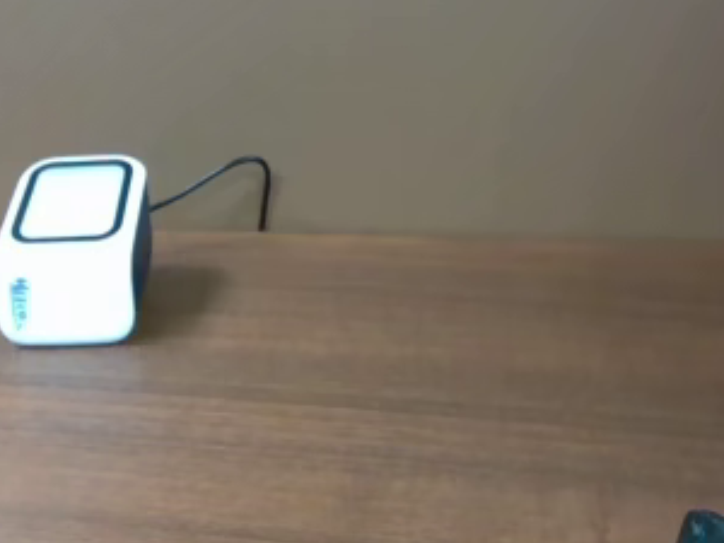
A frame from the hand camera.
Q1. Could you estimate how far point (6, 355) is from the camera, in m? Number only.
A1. 0.471

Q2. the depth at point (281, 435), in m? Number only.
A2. 0.404

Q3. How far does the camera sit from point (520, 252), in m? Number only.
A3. 0.596

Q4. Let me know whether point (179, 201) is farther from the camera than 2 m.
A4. Nope.

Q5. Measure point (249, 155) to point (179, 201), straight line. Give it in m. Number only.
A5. 0.075

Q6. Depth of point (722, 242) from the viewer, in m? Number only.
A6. 0.609

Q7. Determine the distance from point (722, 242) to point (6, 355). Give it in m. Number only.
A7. 0.515

